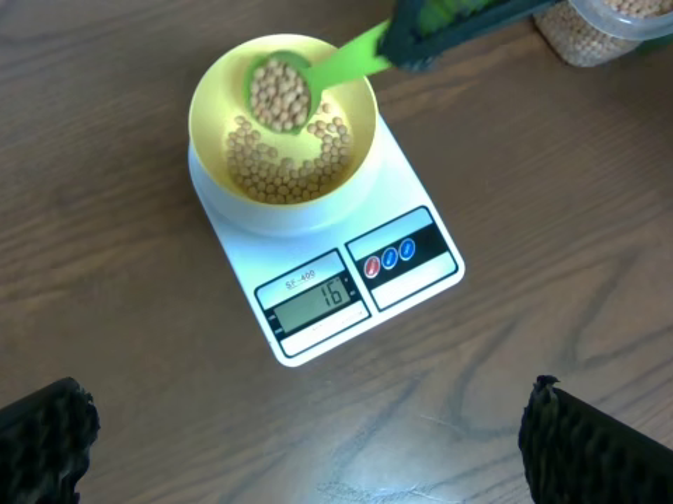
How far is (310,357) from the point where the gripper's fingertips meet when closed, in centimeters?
22.6

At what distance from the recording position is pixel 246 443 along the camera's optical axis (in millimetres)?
315

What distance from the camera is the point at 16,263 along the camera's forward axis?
1.102 ft

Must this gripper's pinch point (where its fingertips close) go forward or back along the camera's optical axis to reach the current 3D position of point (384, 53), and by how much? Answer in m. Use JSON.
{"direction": "forward", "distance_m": 0.125}

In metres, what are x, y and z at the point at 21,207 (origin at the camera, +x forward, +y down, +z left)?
(0.347, -0.035, 0.251)

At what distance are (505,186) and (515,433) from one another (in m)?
0.185

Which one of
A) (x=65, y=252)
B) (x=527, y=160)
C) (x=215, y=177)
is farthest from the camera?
(x=527, y=160)

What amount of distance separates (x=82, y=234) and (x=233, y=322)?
0.457ft

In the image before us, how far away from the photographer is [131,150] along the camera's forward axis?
0.362 m

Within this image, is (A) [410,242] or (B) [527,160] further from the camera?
(B) [527,160]

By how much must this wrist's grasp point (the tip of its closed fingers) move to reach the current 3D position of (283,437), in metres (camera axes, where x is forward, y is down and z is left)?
(0.222, 0.097, 0.031)

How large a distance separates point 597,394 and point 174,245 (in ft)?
1.085

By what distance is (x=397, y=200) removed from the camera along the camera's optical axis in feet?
1.113

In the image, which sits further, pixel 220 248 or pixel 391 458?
pixel 220 248

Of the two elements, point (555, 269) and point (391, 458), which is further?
point (555, 269)

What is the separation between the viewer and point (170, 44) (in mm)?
387

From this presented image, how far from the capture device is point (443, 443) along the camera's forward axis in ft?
1.057

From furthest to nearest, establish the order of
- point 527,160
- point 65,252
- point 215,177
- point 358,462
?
point 527,160 > point 65,252 > point 358,462 > point 215,177

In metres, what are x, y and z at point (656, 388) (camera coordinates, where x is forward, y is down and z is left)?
(0.338, 0.099, -0.231)

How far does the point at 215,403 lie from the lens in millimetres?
320

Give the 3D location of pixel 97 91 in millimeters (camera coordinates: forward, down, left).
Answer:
(373, -136, 203)

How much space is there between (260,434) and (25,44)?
0.386 meters

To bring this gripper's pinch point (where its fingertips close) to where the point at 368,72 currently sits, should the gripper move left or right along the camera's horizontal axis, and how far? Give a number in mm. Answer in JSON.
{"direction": "right", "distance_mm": 22}

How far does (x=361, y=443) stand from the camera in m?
0.319

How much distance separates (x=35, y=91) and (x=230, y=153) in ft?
0.672

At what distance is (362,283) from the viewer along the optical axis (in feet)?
1.075

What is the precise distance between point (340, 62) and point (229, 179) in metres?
0.112
